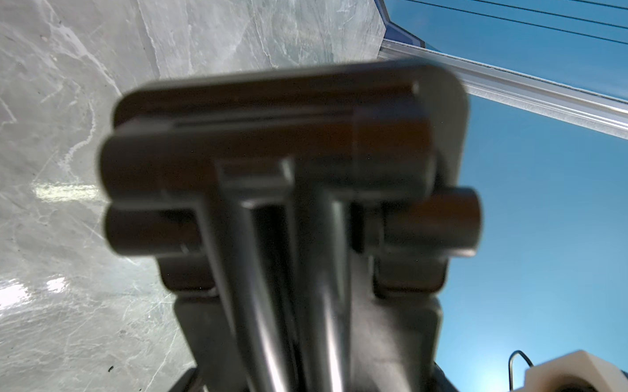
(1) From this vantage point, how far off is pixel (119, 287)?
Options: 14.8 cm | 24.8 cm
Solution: 24.8 cm
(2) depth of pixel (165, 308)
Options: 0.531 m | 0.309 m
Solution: 0.309 m
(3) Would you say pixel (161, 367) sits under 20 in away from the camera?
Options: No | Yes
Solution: Yes
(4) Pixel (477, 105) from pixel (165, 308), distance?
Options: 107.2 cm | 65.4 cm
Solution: 65.4 cm
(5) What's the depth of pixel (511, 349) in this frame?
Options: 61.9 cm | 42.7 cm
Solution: 61.9 cm
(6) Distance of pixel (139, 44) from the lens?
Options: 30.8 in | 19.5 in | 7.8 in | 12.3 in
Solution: 7.8 in
